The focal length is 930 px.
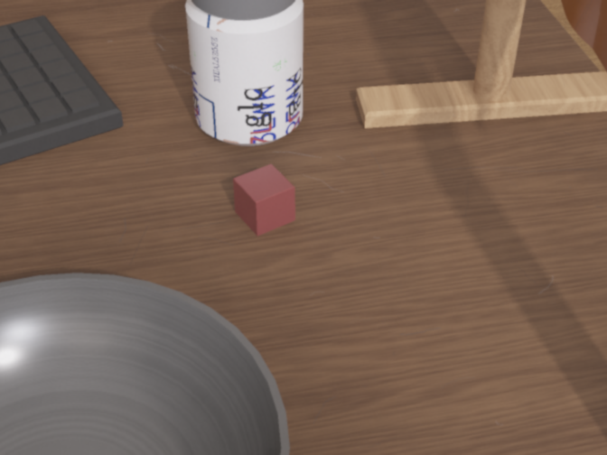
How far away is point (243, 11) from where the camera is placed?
47.8 centimetres

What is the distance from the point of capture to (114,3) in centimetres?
66.5

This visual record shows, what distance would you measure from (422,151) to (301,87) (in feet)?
0.26

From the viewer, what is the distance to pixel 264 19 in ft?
1.59

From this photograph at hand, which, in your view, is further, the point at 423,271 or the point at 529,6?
the point at 529,6

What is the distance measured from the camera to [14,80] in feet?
1.83

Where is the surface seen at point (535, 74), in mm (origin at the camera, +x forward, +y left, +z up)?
(599, -149, 99)

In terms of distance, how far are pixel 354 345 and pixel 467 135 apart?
0.18 metres

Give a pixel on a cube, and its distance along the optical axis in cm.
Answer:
(264, 199), 46.7 cm

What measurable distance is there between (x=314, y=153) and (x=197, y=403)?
0.654 feet

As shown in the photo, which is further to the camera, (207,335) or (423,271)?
(423,271)

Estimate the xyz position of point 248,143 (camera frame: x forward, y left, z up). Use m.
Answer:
(0.530, 0.031, 0.048)

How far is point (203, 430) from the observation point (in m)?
0.37

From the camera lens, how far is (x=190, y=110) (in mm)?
565

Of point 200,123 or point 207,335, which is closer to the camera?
point 207,335

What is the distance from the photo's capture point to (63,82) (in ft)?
1.83

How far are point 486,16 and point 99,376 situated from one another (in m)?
0.29

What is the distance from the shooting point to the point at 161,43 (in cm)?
62.4
